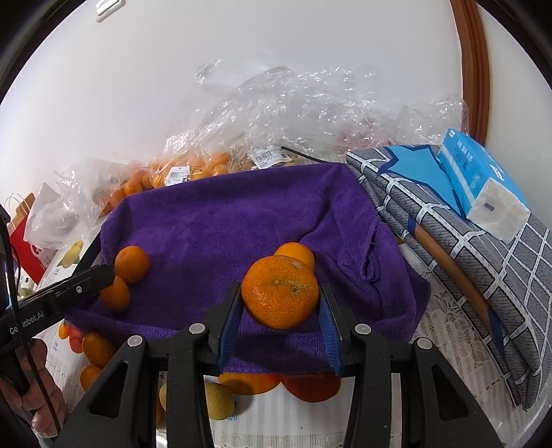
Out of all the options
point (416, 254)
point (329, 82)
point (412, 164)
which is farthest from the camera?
point (329, 82)

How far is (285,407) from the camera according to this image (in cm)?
9.9

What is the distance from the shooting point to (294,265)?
0.110 meters

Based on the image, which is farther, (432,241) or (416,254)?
(416,254)

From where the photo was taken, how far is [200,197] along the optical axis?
0.266m

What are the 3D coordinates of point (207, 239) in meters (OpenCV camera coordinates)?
(-0.077, 0.006, 0.218)

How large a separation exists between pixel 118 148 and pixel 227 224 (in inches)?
16.22

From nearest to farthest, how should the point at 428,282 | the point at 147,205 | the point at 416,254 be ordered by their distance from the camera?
the point at 428,282 < the point at 416,254 < the point at 147,205

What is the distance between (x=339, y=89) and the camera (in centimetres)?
30.5

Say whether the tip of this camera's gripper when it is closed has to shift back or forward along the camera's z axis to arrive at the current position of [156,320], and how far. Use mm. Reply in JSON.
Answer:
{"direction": "forward", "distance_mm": 19}

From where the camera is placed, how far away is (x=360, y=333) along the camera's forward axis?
0.230 feet

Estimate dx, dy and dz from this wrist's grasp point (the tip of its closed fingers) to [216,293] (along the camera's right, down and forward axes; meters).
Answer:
(-0.054, 0.013, 0.036)

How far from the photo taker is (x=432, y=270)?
0.485ft

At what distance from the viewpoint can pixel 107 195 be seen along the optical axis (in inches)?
11.35

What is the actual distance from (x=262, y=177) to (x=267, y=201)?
3.2 cm

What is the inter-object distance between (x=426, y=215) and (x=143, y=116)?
518 mm

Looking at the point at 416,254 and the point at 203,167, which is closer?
the point at 416,254

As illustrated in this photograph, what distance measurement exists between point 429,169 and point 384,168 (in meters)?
0.089

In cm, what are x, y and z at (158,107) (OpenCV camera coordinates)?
(-25.2, -26.4, 32.7)

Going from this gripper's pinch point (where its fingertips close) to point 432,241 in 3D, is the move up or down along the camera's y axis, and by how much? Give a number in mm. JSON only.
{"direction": "up", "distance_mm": 31}

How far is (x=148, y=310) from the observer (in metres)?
0.156

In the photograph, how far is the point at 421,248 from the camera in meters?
0.159

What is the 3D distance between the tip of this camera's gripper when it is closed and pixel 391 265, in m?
0.077

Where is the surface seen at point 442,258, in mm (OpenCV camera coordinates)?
(131, 20, 133)

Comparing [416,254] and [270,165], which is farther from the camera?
[270,165]

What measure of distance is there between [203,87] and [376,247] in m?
0.399

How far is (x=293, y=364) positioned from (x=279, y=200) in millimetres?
182
